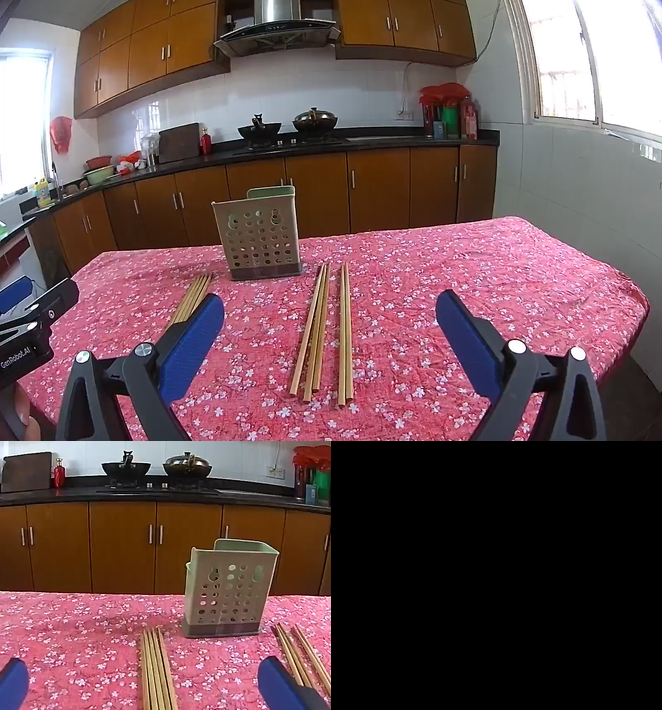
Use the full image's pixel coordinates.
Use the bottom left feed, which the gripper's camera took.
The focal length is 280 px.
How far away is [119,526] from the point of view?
148.0 centimetres

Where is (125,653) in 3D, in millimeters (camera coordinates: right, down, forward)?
(-53, 105, 364)

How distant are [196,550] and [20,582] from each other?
149.7 cm

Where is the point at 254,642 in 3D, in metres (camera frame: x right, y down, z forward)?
(0.138, 0.102, 0.404)

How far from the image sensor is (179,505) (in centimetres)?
146.9

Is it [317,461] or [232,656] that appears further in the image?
[317,461]

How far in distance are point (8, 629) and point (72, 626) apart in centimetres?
10.8

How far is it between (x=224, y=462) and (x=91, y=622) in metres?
1.85

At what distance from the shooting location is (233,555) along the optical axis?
368mm

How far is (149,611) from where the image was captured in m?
0.48

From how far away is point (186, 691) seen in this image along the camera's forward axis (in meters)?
0.30

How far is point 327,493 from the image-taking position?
5.890 ft

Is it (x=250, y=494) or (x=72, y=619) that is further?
(x=250, y=494)

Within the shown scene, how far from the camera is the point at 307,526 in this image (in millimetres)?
1565

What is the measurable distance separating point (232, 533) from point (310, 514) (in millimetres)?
547

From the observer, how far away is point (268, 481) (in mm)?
1992

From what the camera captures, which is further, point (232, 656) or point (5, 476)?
point (5, 476)
